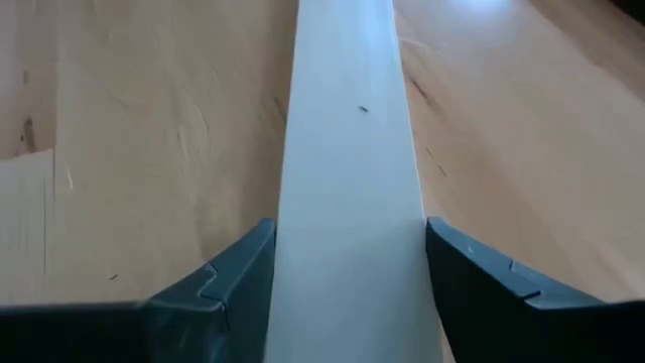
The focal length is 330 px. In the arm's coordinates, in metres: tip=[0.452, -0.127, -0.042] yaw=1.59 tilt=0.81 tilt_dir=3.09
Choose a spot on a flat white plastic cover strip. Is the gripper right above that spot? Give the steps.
Flat white plastic cover strip: at (348, 171)
Where the gripper would land: (355, 237)
Gap right in the picture ≈ -0.003 m
Gap up in the picture ≈ 0.022 m
Picture right, in the arm's axes = (cos(yaw), sin(yaw)) = (cos(1.59), sin(1.59)) = (-0.019, 1.000)
Picture up, in the arm's axes = (-sin(yaw), cos(yaw)) = (-1.000, -0.019)
Move = gap right × picture right + gap up × picture up = -0.003 × (-0.019, 1.000) + 0.022 × (-1.000, -0.019) = (-0.022, -0.003) m
New position = tip + move = (0.452, -0.127) + (-0.022, -0.003) = (0.430, -0.130) m
Distance to move = √((-0.022)² + (-0.003)²) = 0.022 m
Lined up (within 0.02 m)? 0.022 ≥ 0.02, so no
